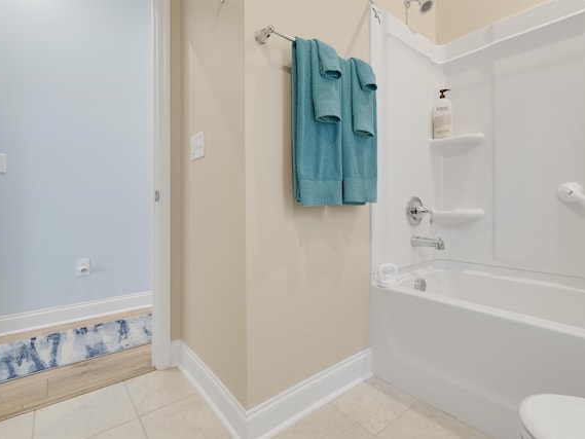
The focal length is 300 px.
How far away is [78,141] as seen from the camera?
7.09ft

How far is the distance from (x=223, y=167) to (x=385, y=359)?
1228 millimetres

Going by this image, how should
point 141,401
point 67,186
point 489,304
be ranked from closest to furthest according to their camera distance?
point 141,401
point 489,304
point 67,186

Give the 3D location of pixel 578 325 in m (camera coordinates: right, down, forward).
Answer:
(1.36, 0.51, 1.44)

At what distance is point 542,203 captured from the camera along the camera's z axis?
1612mm

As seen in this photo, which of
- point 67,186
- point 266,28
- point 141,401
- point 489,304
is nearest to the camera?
point 266,28

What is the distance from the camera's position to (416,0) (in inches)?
61.9

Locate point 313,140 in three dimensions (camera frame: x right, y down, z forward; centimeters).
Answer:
(8, -32, 118)

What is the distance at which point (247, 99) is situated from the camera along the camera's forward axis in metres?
1.07

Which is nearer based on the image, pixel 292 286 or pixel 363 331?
pixel 292 286

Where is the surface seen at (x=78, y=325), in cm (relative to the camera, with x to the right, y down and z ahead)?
(-154, 76, 210)

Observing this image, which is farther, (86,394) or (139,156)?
(139,156)

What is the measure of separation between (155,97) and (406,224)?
1579 mm

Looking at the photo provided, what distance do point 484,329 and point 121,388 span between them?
5.40ft

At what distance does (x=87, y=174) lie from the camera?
2204mm

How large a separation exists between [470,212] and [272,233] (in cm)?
138

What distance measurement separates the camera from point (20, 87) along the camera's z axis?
194cm

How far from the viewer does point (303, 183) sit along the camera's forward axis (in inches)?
45.4

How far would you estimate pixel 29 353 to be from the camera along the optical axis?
5.63ft

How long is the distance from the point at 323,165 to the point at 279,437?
1.08 meters

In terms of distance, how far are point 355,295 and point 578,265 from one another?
3.67ft

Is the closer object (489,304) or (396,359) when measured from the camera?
(396,359)

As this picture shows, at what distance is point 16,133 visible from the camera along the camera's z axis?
6.34 ft
